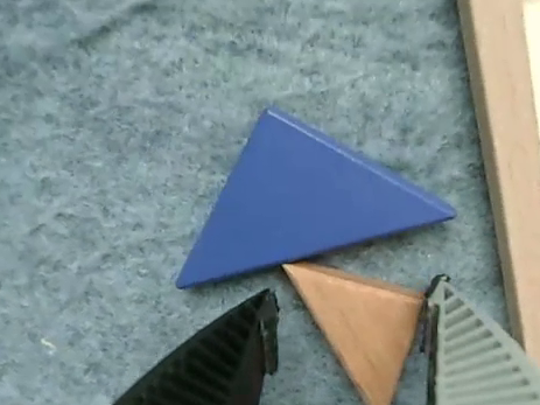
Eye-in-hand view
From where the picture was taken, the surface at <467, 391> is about 85 millimeters away.
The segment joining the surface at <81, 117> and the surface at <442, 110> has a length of 82 millimeters.
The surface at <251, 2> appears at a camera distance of 116 millimeters.
